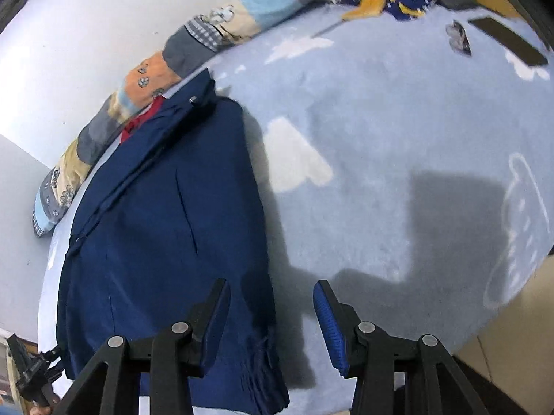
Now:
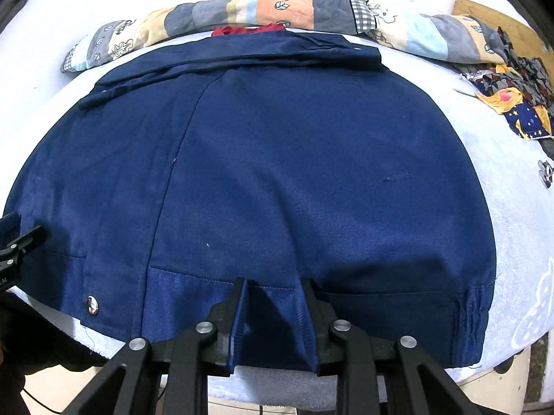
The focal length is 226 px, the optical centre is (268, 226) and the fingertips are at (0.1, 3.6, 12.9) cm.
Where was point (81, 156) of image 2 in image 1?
[84, 299]
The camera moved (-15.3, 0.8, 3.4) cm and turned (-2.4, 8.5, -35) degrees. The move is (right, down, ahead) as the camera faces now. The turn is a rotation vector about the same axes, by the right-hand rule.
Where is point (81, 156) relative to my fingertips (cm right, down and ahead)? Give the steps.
Match in image 1: (84, 299)
Lens distortion: too large to triangulate
Estimated depth ~ 17.0 cm
Right of the camera ~ -20.0 cm
Down from the camera ~ -7.5 cm
From the fingertips = (right, down, depth) - fingertips = (-20.0, -7.5, 17.0) - (0.1, 3.6, 12.9) = (-20.1, -11.1, 4.1) cm
If I closed now, would that point be between the fingertips? no
